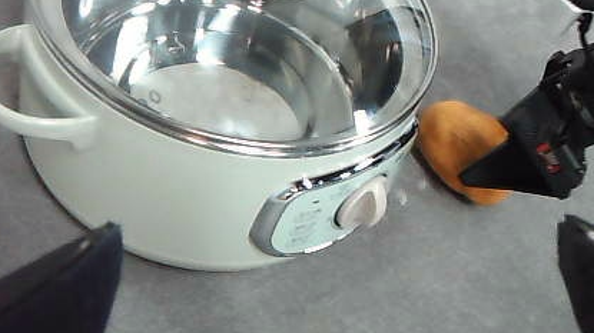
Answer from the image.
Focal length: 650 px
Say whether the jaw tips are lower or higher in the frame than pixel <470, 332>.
In the frame, the jaw tips appear higher than pixel <470, 332>.
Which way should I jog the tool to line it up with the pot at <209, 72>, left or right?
To bring the tool in line with the pot at <209, 72>, nudge it left.
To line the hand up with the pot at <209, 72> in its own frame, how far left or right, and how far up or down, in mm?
The alignment correction needed for the pot at <209, 72> in the gripper's frame is 101 millimeters to the left and 76 millimeters down.
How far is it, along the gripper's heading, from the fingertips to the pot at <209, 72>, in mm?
Along the tool axis, the pot at <209, 72> sits beyond the tool tip by 363 millimeters.
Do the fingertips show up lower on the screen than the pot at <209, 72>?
Yes.
